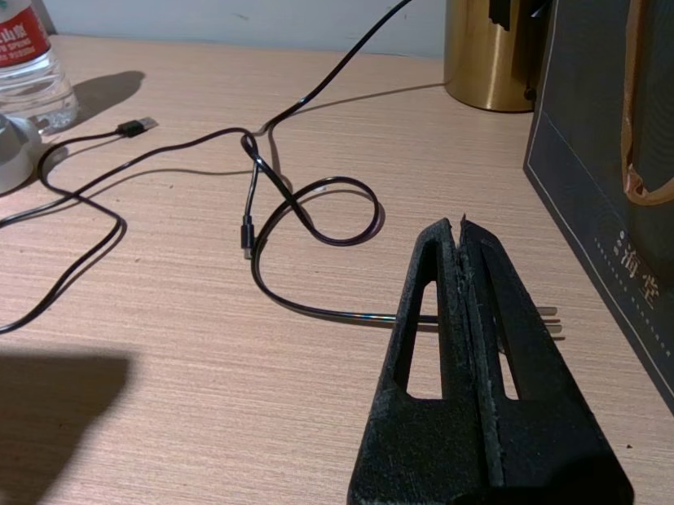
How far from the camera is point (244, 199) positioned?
1.353 feet

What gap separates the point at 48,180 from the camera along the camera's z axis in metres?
0.452

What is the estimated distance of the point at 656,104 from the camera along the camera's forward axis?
22.3 cm

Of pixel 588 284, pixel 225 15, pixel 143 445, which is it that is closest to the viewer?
pixel 143 445

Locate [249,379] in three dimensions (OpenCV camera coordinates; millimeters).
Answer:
(-46, 69, 293)

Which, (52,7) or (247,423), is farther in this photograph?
(52,7)

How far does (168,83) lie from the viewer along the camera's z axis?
0.568 meters

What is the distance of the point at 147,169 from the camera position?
0.453 m

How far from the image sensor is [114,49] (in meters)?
0.646

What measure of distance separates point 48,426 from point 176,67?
425 mm

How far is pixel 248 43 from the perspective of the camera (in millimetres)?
637

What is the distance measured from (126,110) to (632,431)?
500 millimetres

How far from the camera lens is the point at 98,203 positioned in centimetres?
42.4

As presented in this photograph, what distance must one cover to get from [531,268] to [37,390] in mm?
295

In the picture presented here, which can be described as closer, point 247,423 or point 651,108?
point 651,108

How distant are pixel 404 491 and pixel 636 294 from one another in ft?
0.844

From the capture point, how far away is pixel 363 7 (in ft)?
1.880

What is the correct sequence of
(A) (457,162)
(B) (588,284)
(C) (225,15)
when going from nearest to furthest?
1. (B) (588,284)
2. (A) (457,162)
3. (C) (225,15)

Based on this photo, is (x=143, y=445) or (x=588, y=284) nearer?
(x=143, y=445)

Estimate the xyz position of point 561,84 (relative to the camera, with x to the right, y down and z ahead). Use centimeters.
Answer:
(14.4, -10.9, 32.2)

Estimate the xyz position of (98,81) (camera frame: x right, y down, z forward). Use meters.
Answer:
(-0.243, -0.177, 0.583)

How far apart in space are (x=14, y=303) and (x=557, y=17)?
1.248ft

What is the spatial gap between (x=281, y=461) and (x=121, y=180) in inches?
11.12
